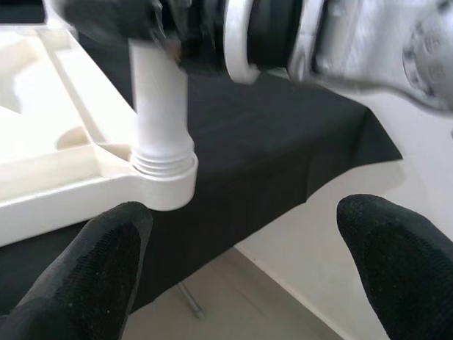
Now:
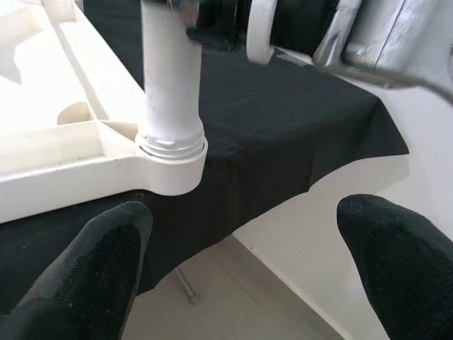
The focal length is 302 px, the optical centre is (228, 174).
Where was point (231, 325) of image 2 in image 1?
[238, 339]
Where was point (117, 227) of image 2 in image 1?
on the gripper
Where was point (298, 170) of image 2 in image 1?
[293, 182]
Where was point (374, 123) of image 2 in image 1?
[366, 132]
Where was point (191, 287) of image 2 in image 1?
[196, 302]
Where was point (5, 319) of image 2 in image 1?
on the gripper
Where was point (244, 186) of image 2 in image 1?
[241, 200]
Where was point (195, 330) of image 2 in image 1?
out of view
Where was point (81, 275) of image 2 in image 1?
on the gripper
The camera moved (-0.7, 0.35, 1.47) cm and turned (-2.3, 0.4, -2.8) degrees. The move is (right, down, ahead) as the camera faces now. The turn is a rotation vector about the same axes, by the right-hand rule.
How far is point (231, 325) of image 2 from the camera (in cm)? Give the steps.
In image 1: (238, 339)
Lens distortion: small
Without the rotation = (238, 339) rotated by (2.3, -0.4, 2.8) degrees = (228, 324)
Disparity in x = 228 - 231 = -3 px, too small to triangulate
Estimated depth ≈ 87.3 cm
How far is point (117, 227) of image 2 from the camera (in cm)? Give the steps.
In image 1: it moves with the camera, so can't triangulate
Estimated depth ≈ 7.8 cm
